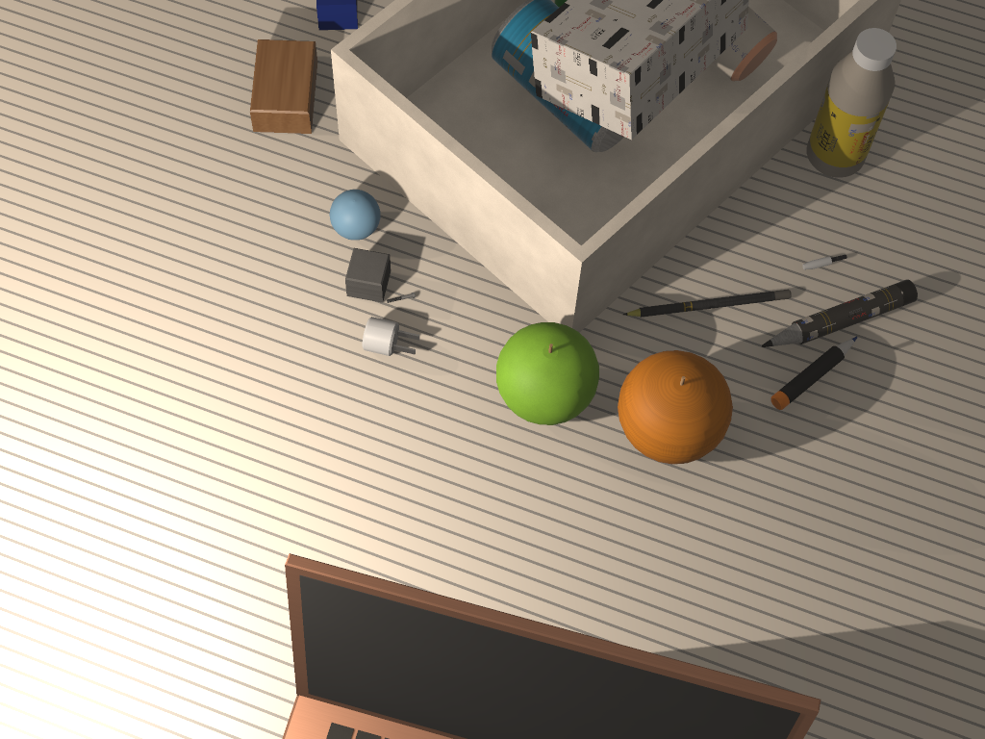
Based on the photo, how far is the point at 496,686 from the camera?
1.051 meters

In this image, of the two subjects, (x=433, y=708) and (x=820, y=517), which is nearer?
(x=433, y=708)

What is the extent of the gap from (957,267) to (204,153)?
61.2 centimetres

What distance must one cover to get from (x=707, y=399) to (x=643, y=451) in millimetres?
63

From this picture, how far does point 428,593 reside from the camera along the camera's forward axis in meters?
0.985

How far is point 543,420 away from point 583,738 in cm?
24.9

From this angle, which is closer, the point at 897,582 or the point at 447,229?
the point at 897,582

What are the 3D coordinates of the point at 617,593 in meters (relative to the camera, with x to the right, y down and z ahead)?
(0.089, 0.161, 1.204)

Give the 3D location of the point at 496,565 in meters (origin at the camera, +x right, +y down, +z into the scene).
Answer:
(0.003, 0.141, 1.211)

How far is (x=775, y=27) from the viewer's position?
1.432 m

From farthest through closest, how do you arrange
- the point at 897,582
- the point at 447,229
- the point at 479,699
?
the point at 447,229 > the point at 897,582 > the point at 479,699

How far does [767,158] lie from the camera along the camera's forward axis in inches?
53.76

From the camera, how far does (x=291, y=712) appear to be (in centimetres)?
114.8

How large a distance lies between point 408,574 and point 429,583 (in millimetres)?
17

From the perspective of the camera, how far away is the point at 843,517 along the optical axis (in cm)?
123.5

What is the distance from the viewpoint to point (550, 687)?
103.0cm

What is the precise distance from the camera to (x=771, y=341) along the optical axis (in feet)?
4.217
